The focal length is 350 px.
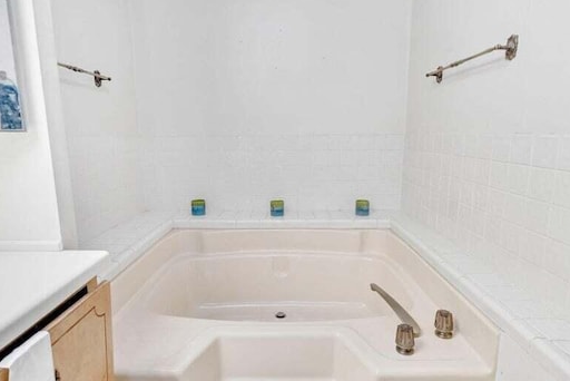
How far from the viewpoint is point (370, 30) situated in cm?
204

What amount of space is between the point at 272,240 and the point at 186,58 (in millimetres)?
1190

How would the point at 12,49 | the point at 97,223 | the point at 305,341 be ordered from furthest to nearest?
the point at 97,223 → the point at 305,341 → the point at 12,49

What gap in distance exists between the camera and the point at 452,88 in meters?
1.52

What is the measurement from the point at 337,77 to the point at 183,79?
93 centimetres

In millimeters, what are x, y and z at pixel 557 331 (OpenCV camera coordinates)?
(628, 325, 812)

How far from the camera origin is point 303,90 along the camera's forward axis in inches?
82.0

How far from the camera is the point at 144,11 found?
79.5 inches

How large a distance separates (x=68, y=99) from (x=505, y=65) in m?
1.63

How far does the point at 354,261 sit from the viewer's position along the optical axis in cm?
189

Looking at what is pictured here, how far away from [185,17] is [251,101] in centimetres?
62

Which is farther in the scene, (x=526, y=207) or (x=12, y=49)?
(x=526, y=207)

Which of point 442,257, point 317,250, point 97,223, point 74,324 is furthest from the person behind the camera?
point 317,250

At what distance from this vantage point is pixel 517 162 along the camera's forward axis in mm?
1099

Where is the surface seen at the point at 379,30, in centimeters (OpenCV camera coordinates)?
(55, -93, 204)

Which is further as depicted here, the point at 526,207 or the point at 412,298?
the point at 412,298

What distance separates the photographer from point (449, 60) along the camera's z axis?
157 centimetres

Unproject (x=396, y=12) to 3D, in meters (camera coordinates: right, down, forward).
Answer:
(0.65, -1.03, 2.02)

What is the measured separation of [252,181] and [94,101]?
96cm

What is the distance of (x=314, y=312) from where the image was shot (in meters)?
1.88

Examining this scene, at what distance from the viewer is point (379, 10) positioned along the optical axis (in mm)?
2019

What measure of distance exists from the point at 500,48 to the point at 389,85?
0.97 m

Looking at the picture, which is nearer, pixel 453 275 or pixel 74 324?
pixel 74 324
